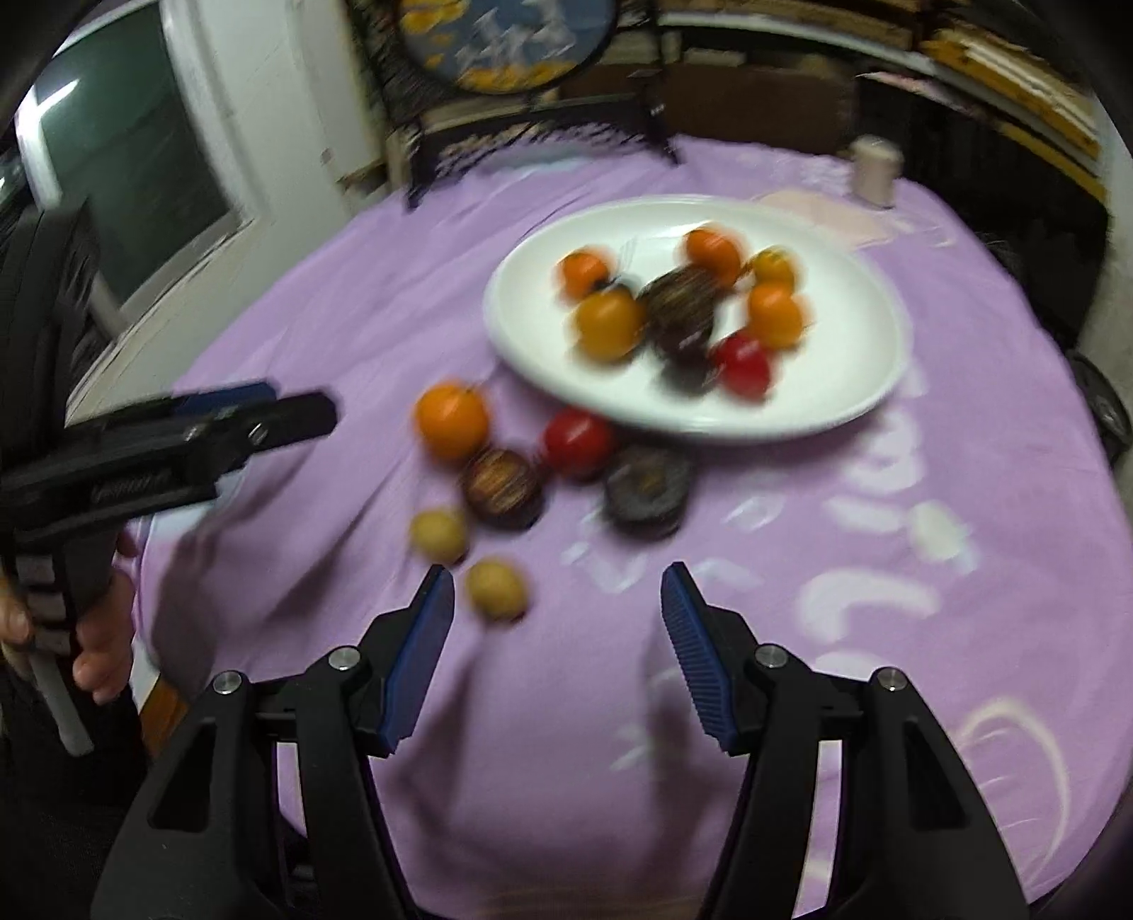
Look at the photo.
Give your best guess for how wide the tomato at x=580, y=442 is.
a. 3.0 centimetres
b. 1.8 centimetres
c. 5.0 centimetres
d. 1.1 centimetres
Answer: a. 3.0 centimetres
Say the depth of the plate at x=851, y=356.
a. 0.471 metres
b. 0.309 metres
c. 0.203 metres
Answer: c. 0.203 metres
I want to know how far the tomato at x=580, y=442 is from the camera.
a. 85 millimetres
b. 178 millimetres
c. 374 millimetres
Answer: b. 178 millimetres
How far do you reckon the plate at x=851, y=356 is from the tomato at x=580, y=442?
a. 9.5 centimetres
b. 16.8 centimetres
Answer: b. 16.8 centimetres
